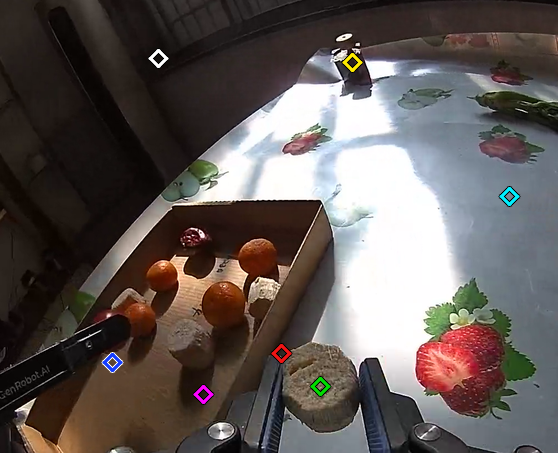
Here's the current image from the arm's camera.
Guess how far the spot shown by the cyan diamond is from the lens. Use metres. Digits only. 0.250
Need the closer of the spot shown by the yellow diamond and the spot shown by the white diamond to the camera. spot shown by the yellow diamond
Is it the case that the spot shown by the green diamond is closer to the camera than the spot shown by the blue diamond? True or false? True.
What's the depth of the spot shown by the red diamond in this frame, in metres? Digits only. 0.226
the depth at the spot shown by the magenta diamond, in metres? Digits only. 0.221
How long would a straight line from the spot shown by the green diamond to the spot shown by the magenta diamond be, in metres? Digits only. 0.160
